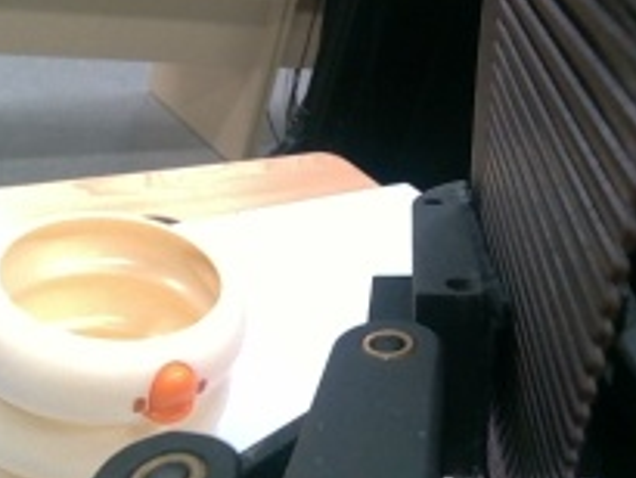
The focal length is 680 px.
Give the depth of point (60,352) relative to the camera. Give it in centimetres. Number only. 23.0
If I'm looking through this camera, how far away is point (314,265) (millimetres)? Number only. 488
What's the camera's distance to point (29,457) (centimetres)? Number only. 25.0
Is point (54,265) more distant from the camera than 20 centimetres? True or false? true
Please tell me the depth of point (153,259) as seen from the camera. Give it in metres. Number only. 0.302
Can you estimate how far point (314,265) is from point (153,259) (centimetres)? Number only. 19.9
